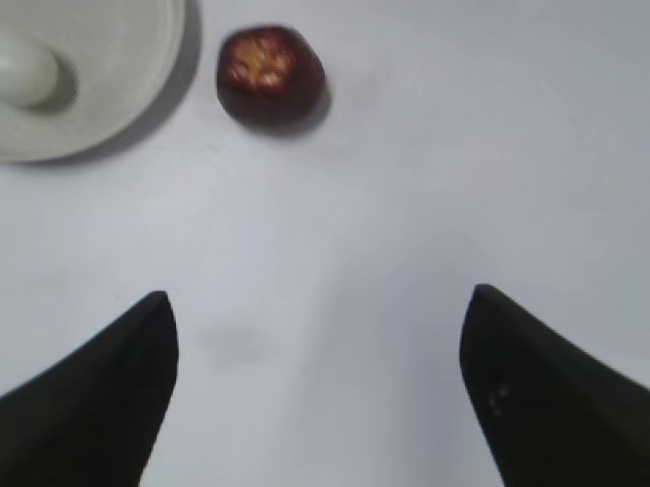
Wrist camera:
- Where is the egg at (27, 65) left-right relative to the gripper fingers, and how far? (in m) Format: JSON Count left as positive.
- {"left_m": 0.168}
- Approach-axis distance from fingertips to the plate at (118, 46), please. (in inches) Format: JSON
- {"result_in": 9.5}
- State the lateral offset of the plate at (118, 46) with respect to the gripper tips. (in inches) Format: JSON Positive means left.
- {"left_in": 4.9}
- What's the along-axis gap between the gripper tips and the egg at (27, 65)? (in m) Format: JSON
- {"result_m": 0.210}
